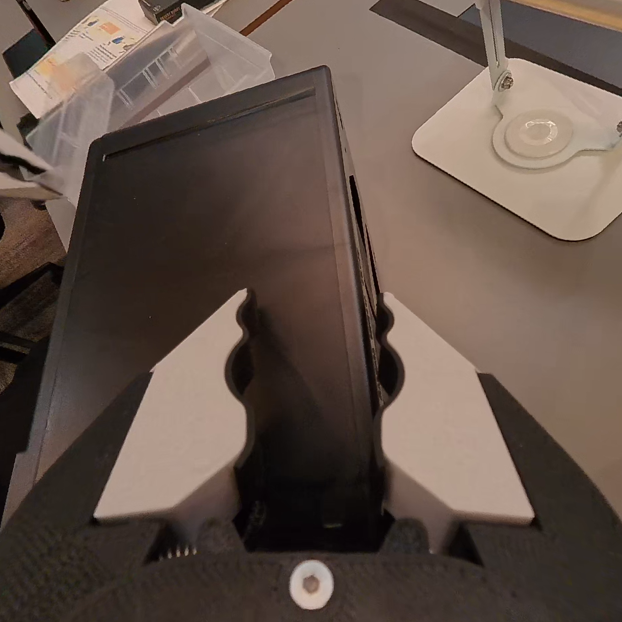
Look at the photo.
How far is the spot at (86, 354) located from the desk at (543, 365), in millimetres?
334mm
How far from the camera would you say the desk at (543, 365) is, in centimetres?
31.0cm
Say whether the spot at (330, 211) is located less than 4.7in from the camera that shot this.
No
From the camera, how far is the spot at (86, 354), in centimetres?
17.4cm
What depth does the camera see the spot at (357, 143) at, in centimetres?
47.2cm
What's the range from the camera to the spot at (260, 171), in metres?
0.193m
